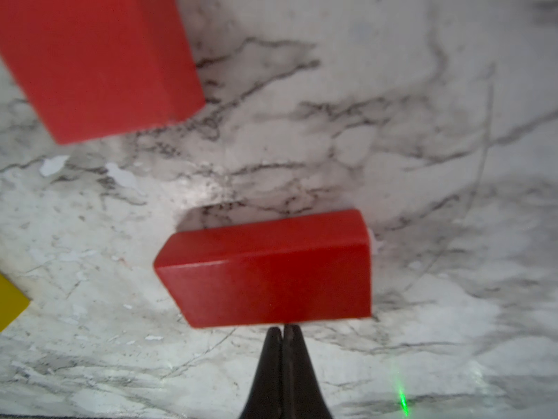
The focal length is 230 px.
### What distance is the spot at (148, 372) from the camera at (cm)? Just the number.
13.8

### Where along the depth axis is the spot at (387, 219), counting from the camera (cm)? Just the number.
7.0

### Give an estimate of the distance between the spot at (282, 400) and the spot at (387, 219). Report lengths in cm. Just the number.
5.6

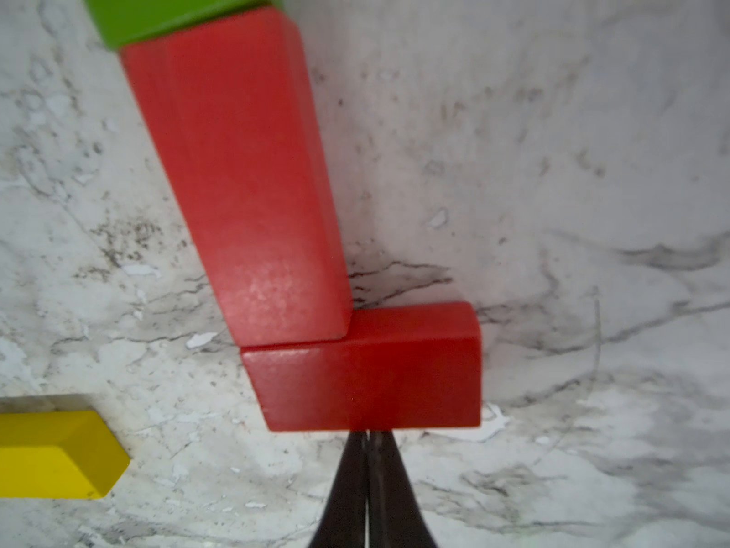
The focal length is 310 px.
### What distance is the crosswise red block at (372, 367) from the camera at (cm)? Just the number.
7.4

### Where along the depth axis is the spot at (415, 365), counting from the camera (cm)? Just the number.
7.4

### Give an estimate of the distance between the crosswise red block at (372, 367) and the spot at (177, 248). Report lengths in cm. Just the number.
6.1

